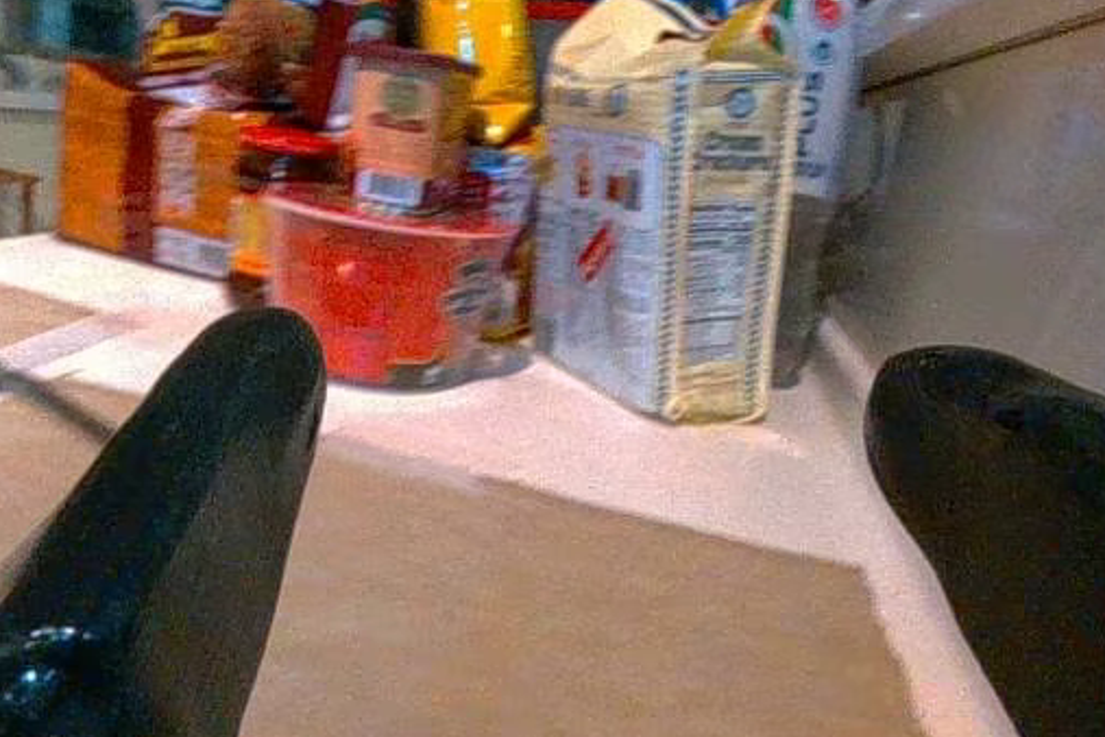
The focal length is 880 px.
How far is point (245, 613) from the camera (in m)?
0.07
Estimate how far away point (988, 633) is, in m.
0.08
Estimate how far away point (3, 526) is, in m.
0.24
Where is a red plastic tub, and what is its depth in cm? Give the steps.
Pixel: (393, 291)
Opposite edges: (270, 271), (482, 310)
Size in the image = √((482 − 270)² + (310 − 271)²) = 216 px
Actual size ≈ 10.2 cm
Distance = focal length × actual size / size in the image = 880 × 10.2 / 216 = 41.6 cm
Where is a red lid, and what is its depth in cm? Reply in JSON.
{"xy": [271, 138], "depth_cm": 48.8}
